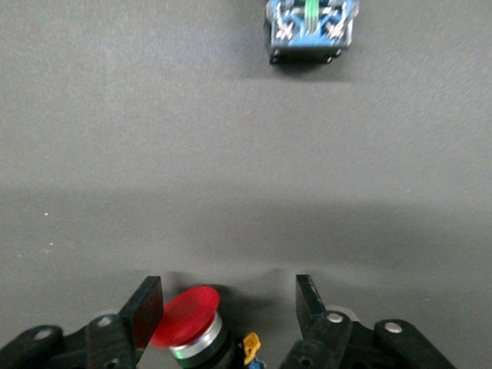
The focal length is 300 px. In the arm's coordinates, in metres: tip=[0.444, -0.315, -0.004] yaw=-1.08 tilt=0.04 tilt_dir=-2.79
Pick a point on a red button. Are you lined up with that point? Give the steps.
Red button: at (186, 317)
Spot straight below the gripper: (230, 296)
Offset right in the picture: about -0.019 m
Offset up in the picture: about 0.003 m
Picture right, in the arm's axes = (cos(yaw), sin(yaw)) = (cos(-1.08), sin(-1.08)) = (0.471, -0.882)
Picture up, in the arm's axes = (-sin(yaw), cos(yaw)) = (0.882, 0.471)
Move = offset right * picture right + offset up * picture up = -0.019 * (0.471, -0.882) + 0.003 * (0.882, 0.471) = (-0.006, 0.018) m
Goal = tip + move = (0.444, -0.315) + (-0.006, 0.018) = (0.438, -0.297) m
Distance to move = sqrt((-0.006)^2 + 0.018^2) = 0.019 m
Lined up (within 0.02 m)? 0.019 < 0.02, so yes
